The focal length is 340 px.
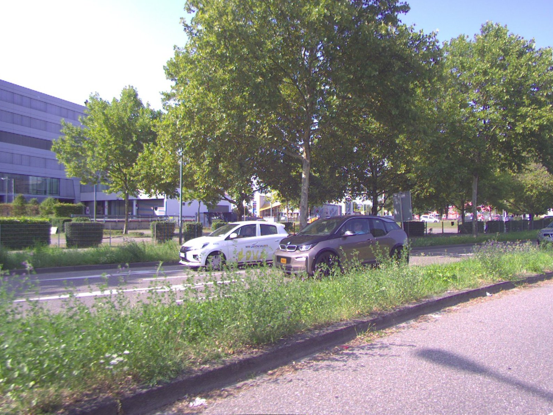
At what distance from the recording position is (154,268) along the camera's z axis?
1042 centimetres

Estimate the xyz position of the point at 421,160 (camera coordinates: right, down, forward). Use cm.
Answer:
(1004, -311, 2393)

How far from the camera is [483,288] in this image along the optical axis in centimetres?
653

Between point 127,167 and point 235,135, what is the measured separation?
14.9 m

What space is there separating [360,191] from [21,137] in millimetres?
66530

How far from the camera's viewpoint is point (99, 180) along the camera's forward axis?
36.0m

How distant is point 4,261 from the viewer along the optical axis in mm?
9681

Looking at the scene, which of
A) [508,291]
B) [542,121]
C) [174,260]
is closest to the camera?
[508,291]

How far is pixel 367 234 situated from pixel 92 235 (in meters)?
16.4

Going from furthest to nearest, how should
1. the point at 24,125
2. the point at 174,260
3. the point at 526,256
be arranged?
the point at 24,125
the point at 174,260
the point at 526,256

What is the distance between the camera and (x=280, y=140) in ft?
68.2

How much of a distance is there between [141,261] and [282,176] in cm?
1430

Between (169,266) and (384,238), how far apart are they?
657cm

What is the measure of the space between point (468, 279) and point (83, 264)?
10.5 meters

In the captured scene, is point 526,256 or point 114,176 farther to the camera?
point 114,176

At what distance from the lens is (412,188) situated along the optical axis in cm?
2763

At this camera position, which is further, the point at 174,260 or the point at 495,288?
the point at 174,260

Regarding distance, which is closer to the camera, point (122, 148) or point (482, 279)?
point (482, 279)

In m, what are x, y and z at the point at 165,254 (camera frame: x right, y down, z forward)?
(-3.95, 1.59, 12.00)

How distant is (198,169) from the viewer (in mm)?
21377

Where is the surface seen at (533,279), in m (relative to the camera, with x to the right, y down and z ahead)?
(5.90, 1.58, 7.92)

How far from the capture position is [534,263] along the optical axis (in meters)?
8.27

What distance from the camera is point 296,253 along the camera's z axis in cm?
867
